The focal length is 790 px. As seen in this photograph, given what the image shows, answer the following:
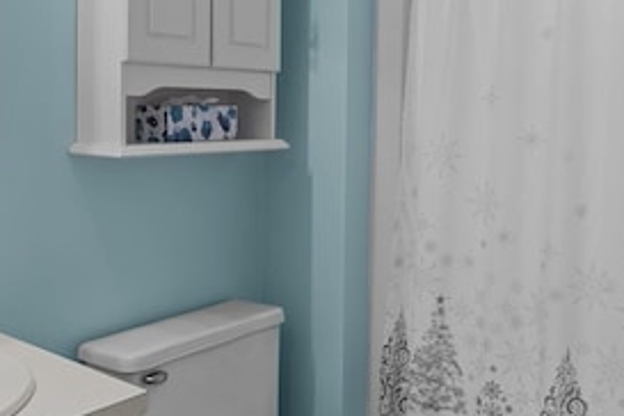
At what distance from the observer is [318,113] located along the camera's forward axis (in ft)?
6.86

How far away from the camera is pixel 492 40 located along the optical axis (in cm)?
184

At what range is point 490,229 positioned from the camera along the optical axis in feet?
6.24

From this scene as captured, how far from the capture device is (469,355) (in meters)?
1.97

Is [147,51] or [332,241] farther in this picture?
[332,241]

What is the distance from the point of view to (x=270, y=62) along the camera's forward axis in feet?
6.48

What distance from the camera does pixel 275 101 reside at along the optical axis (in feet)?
6.94

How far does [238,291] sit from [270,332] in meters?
0.21

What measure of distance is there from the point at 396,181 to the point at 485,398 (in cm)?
58

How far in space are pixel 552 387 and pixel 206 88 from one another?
41.6 inches

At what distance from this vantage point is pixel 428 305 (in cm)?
203

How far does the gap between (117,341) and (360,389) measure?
696mm

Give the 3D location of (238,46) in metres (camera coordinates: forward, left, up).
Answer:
(1.88, 0.18, 0.39)

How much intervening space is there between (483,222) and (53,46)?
3.51ft

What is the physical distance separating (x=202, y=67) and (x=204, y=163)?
34cm

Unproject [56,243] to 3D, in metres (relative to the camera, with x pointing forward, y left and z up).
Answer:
(1.79, 0.56, -0.07)

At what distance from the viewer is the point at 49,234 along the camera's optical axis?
1776 mm

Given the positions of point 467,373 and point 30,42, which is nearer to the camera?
point 30,42

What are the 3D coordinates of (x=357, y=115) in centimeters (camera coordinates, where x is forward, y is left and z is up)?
(206, -12, 25)

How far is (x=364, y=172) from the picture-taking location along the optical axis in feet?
6.95
